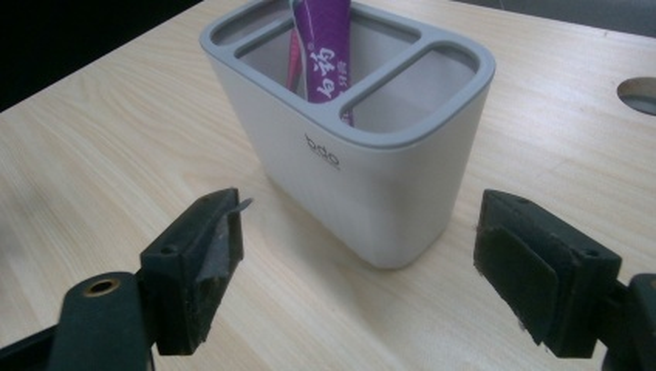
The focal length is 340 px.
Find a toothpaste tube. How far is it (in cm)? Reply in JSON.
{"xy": [322, 16], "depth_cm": 16.5}
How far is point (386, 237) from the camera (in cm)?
17.0
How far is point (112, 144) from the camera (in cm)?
32.2
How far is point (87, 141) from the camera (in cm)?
33.1
